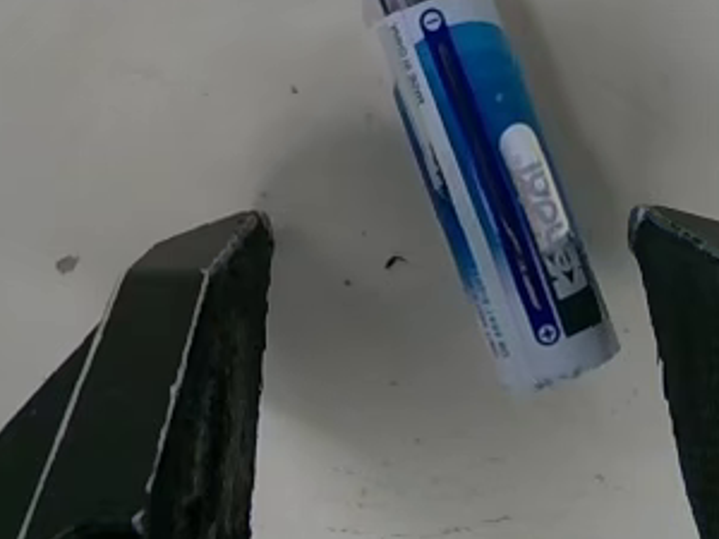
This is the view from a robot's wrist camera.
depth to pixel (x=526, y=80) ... 4.1 inches
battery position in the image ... (x=487, y=188)
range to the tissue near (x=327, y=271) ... not found
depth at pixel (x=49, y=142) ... 3.9 inches
